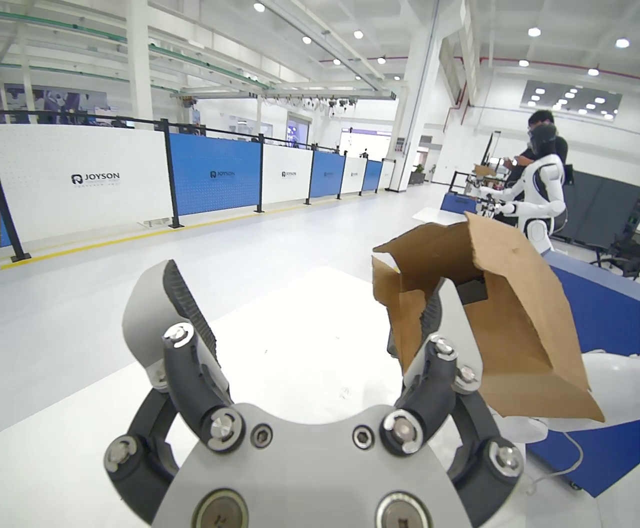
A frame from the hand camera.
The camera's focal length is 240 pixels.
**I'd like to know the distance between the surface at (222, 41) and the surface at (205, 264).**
The vector from the surface at (222, 41) to the surface at (205, 264) has a length of 20 ft.

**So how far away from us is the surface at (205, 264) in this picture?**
Seen from the camera, the surface at (205, 264) lies at a depth of 7 ft.

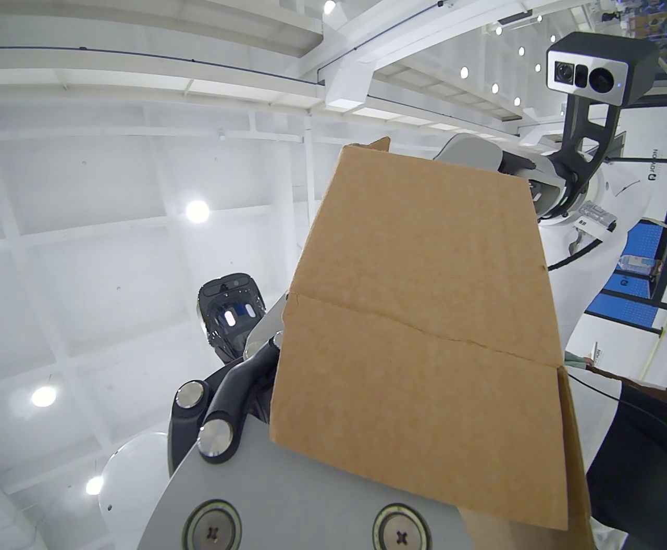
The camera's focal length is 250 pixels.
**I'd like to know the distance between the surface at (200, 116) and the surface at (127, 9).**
The vector from the surface at (200, 116) to the surface at (127, 9) has a length of 6 ft.

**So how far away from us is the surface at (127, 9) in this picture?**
Seen from the camera, the surface at (127, 9) lies at a depth of 11 ft.

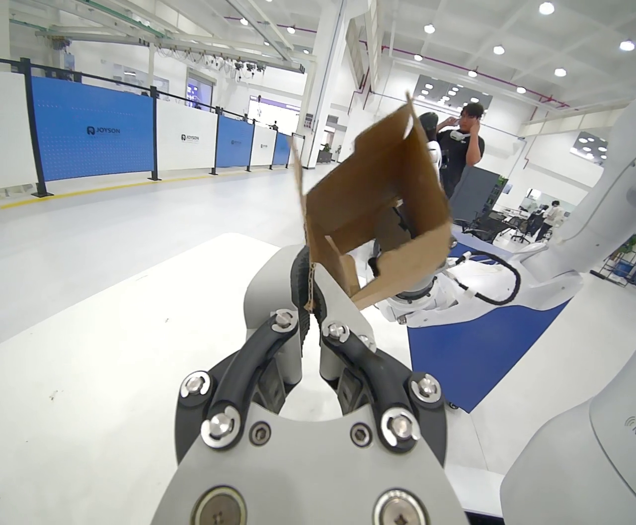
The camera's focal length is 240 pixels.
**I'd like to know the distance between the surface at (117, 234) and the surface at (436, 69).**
The vector from the surface at (117, 234) to the surface at (436, 69) has a length of 28 ft.

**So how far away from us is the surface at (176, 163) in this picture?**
Seen from the camera, the surface at (176, 163) lies at a depth of 12 ft.

